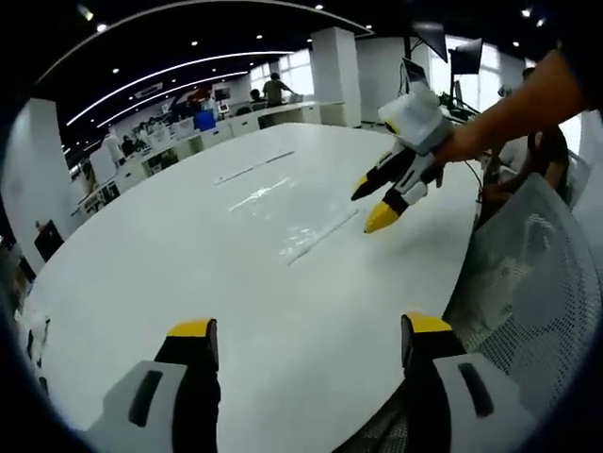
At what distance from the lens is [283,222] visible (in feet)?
1.119

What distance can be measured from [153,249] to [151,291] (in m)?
0.120

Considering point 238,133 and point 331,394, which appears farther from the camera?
point 238,133

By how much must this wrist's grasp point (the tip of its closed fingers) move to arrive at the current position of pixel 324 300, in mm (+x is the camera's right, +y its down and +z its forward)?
(23, 33, 93)

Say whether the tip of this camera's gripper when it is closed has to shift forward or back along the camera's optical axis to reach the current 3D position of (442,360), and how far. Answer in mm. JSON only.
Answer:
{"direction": "back", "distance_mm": 69}

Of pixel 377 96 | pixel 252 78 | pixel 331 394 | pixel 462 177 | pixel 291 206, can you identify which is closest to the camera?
pixel 331 394

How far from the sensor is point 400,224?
0.305 metres

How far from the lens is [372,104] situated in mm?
3690

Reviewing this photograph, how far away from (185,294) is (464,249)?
425mm

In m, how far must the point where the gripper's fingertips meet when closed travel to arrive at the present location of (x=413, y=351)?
0.076

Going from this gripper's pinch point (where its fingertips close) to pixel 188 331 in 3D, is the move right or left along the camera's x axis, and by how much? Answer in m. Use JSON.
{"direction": "left", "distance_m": 0.057}

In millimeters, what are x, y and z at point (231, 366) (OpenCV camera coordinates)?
(-78, 144, 159)

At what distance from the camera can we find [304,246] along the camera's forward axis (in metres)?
0.291

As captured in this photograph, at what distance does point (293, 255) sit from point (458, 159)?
0.863ft

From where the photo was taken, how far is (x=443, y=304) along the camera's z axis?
0.184m

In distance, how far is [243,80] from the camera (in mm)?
5139

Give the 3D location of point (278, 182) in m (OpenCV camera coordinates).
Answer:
(-0.069, -0.107, 0.468)

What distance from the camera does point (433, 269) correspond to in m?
0.226

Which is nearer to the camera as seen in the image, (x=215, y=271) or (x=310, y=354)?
(x=310, y=354)

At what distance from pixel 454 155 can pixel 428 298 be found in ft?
0.592

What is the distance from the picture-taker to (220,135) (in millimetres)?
2119

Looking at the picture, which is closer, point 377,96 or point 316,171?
point 316,171

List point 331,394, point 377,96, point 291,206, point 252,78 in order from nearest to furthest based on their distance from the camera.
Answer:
1. point 331,394
2. point 291,206
3. point 377,96
4. point 252,78

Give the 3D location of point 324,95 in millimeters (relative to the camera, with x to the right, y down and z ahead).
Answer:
(416, -3107, 3981)

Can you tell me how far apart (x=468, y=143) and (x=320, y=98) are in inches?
194.09

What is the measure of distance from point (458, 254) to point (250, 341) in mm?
307

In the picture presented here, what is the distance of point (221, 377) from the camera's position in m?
0.148
